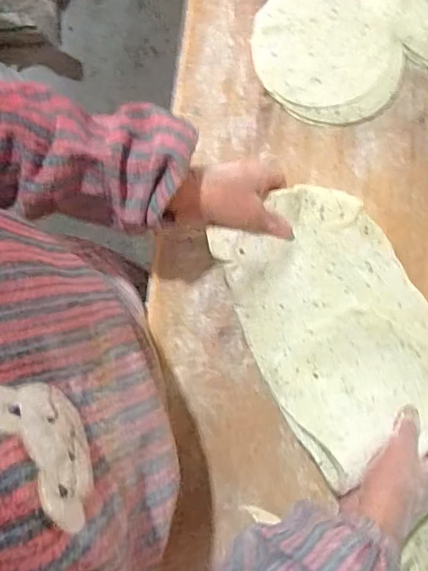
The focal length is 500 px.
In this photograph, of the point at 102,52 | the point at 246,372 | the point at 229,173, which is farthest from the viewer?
the point at 102,52

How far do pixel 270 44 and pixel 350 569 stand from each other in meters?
0.474

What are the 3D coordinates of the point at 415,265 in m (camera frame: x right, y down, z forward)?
(0.208, -0.022, 0.490)

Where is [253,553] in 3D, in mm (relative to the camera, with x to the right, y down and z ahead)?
(34, 196, 411)

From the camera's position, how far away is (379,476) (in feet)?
1.274

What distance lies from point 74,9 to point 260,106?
1278 millimetres

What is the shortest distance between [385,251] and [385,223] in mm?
31

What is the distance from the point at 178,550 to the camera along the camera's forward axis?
0.483 metres

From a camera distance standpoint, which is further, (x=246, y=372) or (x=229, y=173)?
(x=246, y=372)

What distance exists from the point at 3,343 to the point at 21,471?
2.41 inches

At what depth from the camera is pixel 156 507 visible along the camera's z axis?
0.346m

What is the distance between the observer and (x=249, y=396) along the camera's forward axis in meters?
0.494

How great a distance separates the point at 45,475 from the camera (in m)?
0.236

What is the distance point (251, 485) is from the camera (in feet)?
1.602

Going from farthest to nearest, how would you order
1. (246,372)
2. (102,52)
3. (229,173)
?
1. (102,52)
2. (246,372)
3. (229,173)

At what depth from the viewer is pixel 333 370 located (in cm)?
47.2

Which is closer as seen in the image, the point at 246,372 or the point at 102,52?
the point at 246,372

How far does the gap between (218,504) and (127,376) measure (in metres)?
0.219

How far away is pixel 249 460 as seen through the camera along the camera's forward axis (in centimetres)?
49.2

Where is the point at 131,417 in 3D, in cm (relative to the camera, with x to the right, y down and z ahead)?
(-4.7, 7.7, 32.8)

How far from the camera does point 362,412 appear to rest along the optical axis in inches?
17.84

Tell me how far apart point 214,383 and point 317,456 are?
0.118 m
